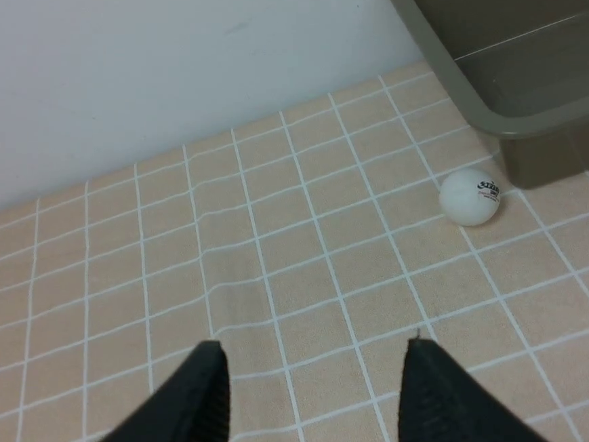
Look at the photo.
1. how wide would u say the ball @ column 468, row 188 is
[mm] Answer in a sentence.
Side to side, the width of the ball @ column 468, row 188 is about 38 mm.
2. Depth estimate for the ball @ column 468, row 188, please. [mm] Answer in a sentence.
From the viewpoint of this photo, the ball @ column 468, row 188 is 399 mm away.
